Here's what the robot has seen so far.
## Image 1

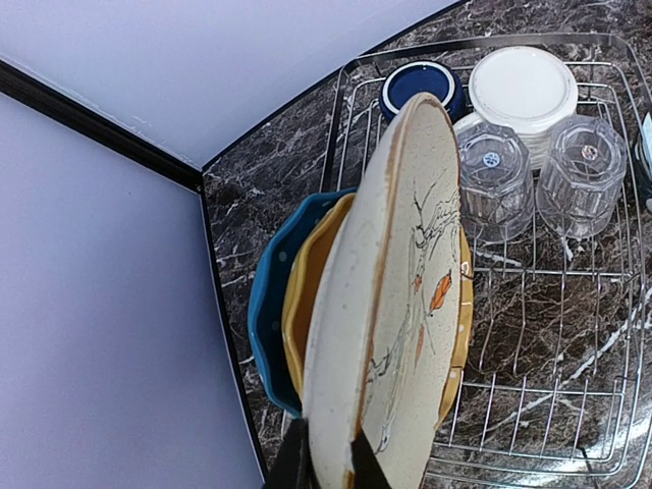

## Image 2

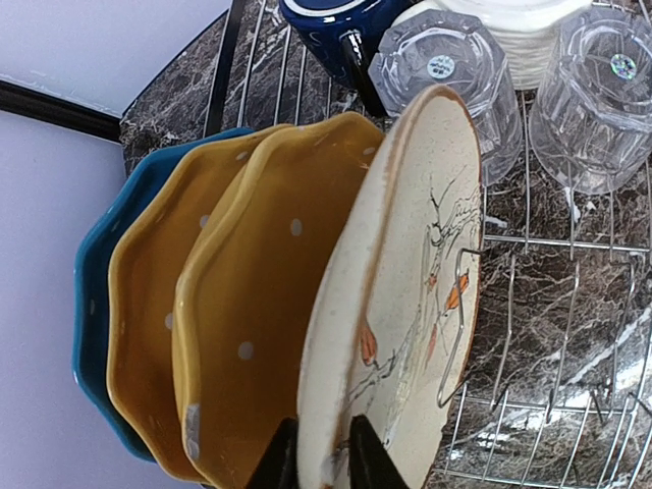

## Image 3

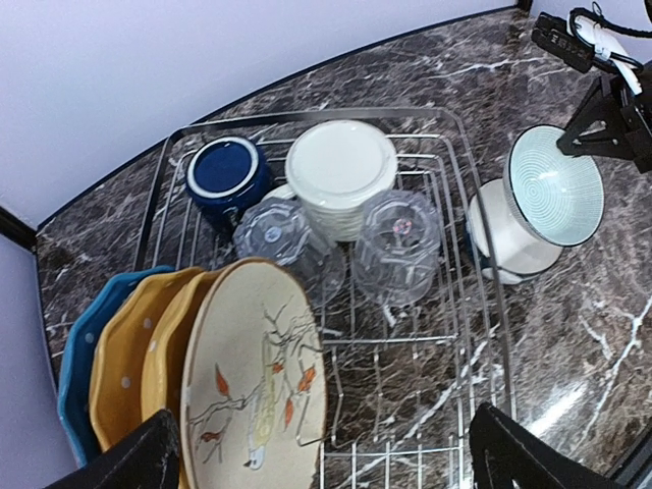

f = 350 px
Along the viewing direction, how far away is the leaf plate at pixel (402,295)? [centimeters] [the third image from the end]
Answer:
14.0 cm
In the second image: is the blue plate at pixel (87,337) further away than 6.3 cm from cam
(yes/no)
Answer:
yes
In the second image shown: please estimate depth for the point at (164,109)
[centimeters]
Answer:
40.5 cm
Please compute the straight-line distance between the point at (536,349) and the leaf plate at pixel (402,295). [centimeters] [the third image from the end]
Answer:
23.8 cm
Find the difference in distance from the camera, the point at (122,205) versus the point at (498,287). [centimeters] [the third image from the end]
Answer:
15.6 cm
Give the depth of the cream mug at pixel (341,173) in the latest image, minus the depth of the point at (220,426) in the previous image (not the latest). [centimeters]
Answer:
21.3 cm
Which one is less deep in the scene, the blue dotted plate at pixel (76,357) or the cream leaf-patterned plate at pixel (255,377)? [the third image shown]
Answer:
the blue dotted plate
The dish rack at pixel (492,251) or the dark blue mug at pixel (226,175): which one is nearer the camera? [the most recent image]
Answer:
the dish rack
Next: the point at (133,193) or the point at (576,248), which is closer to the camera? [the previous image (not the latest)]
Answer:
the point at (133,193)
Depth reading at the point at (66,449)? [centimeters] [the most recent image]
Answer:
33.4 cm
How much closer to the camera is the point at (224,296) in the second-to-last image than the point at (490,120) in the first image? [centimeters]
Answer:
16.5 cm
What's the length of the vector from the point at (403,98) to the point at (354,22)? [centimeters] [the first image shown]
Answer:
25.7 cm
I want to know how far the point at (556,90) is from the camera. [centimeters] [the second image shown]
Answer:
12.8 cm
